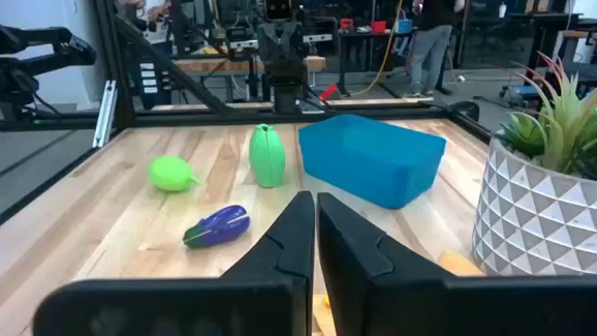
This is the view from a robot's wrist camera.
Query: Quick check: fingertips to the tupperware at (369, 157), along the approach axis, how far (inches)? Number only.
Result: 11.8
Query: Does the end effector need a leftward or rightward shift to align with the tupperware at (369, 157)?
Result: right
